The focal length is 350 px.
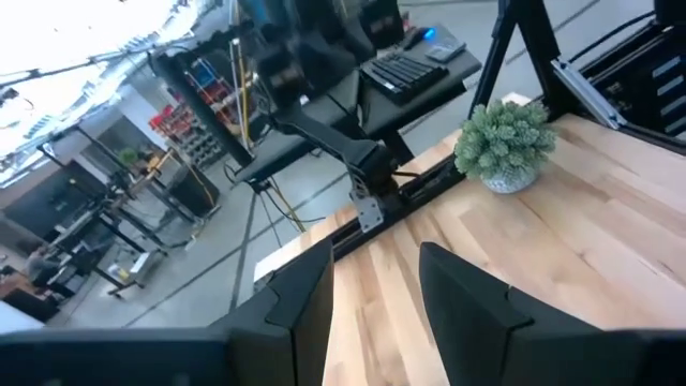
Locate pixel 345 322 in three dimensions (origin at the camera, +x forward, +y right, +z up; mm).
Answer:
(583, -1, -212)

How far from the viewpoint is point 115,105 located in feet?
13.304

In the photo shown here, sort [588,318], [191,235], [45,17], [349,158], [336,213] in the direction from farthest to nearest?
[191,235] > [45,17] > [336,213] > [349,158] > [588,318]

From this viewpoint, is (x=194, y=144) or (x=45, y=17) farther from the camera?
(x=194, y=144)

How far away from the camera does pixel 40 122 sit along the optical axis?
3.539 metres

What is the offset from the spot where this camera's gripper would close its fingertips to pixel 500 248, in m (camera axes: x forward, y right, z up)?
(0.397, 0.215, -0.058)

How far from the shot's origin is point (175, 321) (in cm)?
293.3

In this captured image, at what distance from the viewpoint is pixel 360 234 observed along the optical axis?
2.342ft

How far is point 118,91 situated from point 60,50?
821 mm

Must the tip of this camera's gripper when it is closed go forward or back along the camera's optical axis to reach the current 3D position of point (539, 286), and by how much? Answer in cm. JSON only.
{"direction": "forward", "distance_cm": 32.1}

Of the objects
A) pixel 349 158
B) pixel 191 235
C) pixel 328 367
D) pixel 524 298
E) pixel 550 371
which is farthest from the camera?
pixel 191 235

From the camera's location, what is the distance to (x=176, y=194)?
4.201 meters

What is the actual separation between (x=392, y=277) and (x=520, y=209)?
231 mm

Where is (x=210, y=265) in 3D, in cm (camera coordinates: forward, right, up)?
(333.0, -130.4, -66.8)

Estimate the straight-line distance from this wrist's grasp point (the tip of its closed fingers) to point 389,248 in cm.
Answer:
55.6

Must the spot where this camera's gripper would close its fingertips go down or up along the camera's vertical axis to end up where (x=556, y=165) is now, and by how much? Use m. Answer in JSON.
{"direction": "up", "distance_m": 0.068}

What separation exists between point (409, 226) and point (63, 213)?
4.738 meters

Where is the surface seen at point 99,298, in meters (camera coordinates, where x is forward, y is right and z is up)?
(4.530, -3.258, -1.354)

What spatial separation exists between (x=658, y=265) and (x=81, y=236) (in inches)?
193.00

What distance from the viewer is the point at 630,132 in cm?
51.3

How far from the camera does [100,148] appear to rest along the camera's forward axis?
4.051 m

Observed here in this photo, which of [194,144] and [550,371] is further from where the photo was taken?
[194,144]

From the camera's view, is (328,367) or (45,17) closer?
(328,367)

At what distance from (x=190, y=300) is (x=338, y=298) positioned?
9.410ft

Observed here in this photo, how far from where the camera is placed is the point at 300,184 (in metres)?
3.432

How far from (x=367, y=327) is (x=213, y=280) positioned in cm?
286.3

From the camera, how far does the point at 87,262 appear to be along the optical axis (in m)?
4.004
